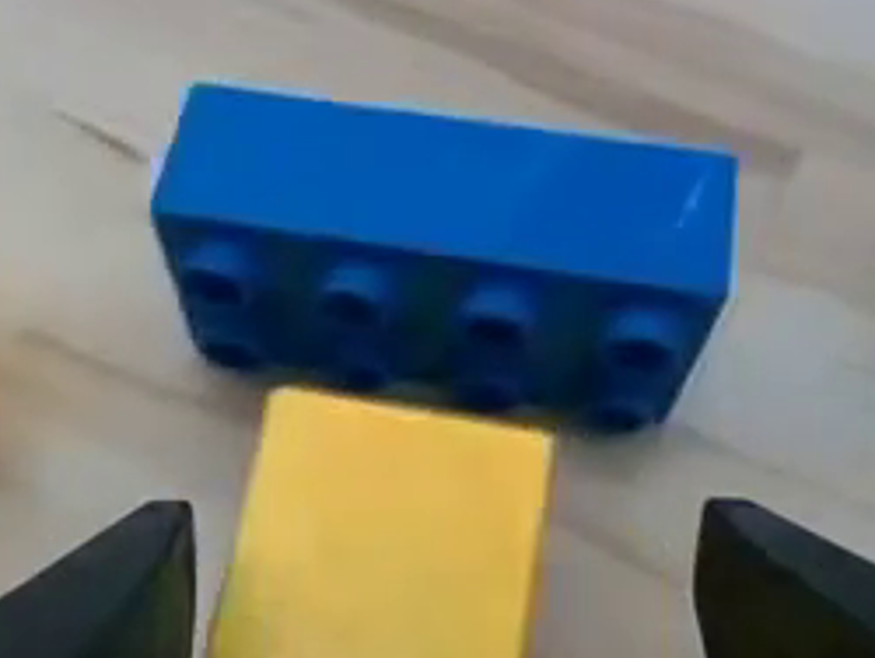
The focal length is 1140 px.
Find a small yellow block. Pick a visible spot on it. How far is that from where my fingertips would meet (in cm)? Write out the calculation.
Where the fingertips would meet: at (443, 553), depth ≈ 10.9 cm
Small yellow block: at (383, 575), depth ≈ 11.0 cm
Ahead = object depth - fingertip depth = 11.0 - 10.9 = 0.1 cm
Right of the fingertips ≈ -0.6 cm
Down from the fingertips ≈ 0.2 cm
Total distance = sqrt(ahead^2 + right^2 + down^2) = sqrt(0.1^2 + (-0.6)^2 + 0.2^2) = 0.6 cm
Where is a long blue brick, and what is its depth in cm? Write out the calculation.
Position in the image: (446, 239)
Edge pixels: (154, 225), (727, 300)
Size in pixels = sqrt((727 - 154)^2 + (300 - 225)^2) = 578 px
True size ≈ 6.4 cm
Distance = focal length * true size / size in pixels = 1140 * 6.4 / 578 = 12.6 cm
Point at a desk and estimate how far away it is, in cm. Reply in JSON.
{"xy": [736, 40], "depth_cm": 17.7}
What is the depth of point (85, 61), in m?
0.183
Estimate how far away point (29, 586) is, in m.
0.085
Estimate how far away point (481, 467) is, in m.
0.115
